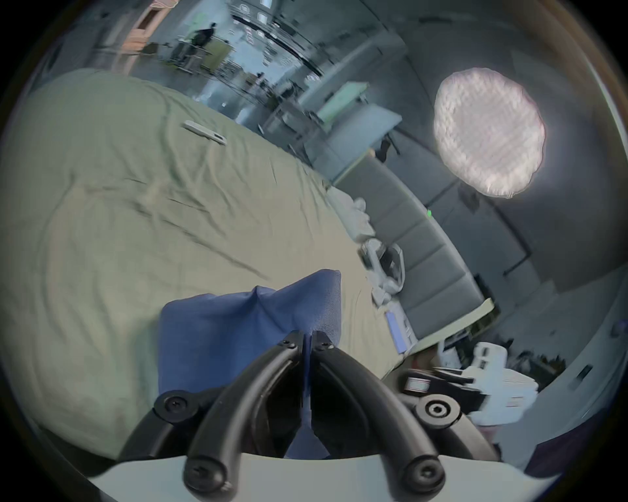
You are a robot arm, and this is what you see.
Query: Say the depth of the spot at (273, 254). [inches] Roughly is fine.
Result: From the lens, the spot at (273, 254) is about 15 inches away.
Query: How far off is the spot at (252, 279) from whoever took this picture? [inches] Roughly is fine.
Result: The spot at (252, 279) is at a depth of 12 inches.
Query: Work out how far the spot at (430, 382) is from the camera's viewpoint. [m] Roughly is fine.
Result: Seen from the camera, the spot at (430, 382) lies at a depth of 0.16 metres.
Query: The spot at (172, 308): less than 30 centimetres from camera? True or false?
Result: True.
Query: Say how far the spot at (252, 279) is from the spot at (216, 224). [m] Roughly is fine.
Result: A straight line from the spot at (252, 279) to the spot at (216, 224) would be 0.12 metres long.
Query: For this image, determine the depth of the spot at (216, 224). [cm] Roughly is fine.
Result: The spot at (216, 224) sits 31 centimetres from the camera.
